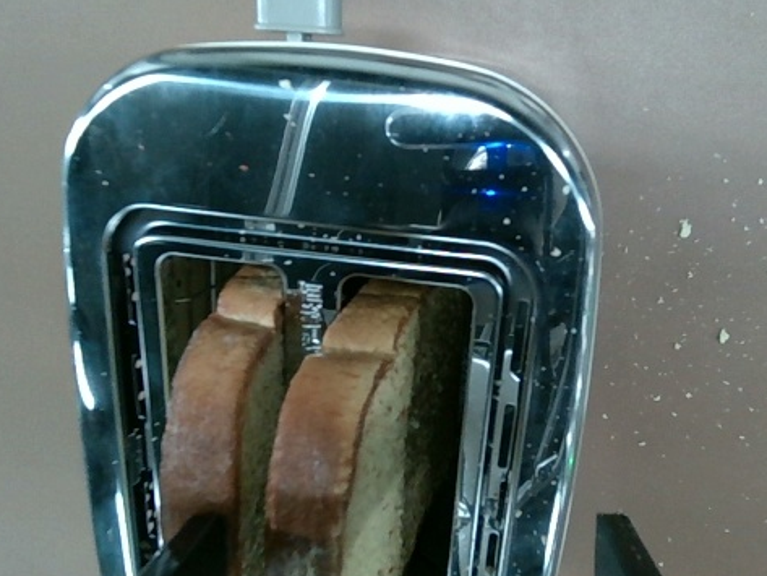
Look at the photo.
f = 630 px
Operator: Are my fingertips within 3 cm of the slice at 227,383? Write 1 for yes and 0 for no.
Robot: 0
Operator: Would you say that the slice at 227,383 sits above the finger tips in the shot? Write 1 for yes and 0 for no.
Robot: 1
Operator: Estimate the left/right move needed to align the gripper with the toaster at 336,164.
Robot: left by 0.7 in
